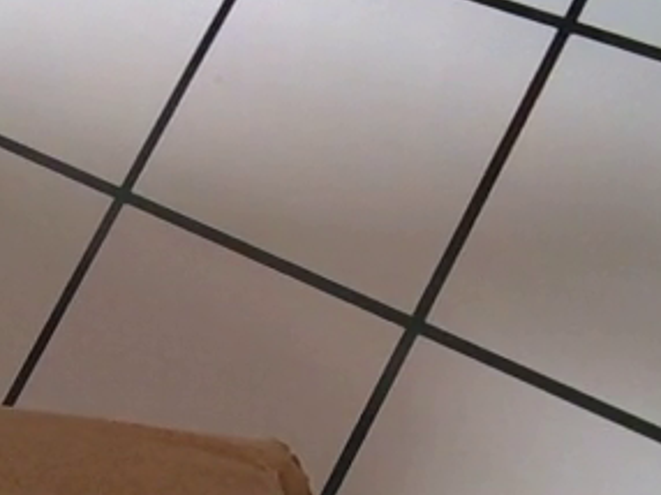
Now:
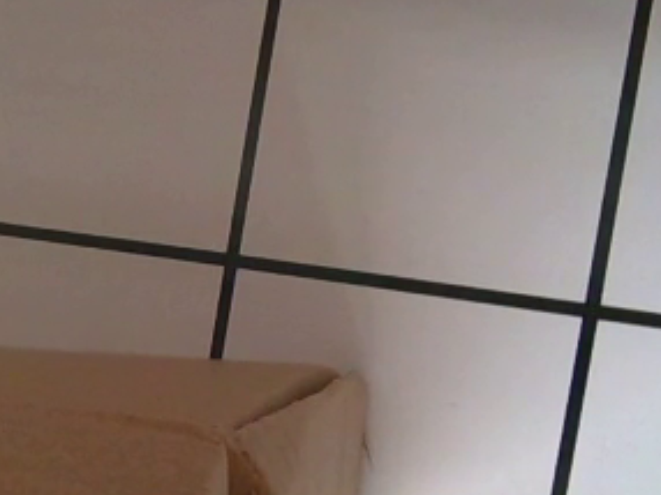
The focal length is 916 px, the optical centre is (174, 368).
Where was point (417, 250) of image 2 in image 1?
[612, 373]
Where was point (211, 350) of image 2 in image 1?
[365, 407]
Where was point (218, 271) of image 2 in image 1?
[397, 331]
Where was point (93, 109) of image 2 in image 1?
[318, 139]
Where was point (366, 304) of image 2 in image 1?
[543, 410]
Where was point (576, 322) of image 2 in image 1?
out of view
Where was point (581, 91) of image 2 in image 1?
out of view
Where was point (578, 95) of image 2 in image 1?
out of view
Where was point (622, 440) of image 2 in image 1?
out of view
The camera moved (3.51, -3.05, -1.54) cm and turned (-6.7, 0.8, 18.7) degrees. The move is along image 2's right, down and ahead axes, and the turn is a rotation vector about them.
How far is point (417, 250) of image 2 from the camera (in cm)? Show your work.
Match in image 1: (612, 373)
Lens distortion: small
With the camera's turn undone = (612, 373) rotated by (6.7, -0.8, -18.7) degrees = (564, 127)
Disparity in x = 564 - 417 = 147 px
Pixels from centre = 564 - 174 = 390 px
Depth = (focal length * move right - pixels from centre * move ahead) / disparity = (916 * 3.51 - 390 * (-1.54)) / 147 = (3215.16 - (-600.6)) / 147 = 3815.76 / 147 = 26.0 cm
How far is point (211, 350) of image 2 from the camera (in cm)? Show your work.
Match in image 1: (365, 407)
Lens distortion: small
With the camera's turn undone = (365, 407) rotated by (6.7, -0.8, -18.7) degrees = (338, 240)
Disparity in x = 338 - 211 = 127 px
Pixels from centre = 338 - 174 = 164 px
Depth = (focal length * move right - pixels from centre * move ahead) / disparity = (916 * 3.51 - 164 * (-1.54)) / 127 = (3215.16 - (-252.56)) / 127 = 3467.72 / 127 = 27.3 cm
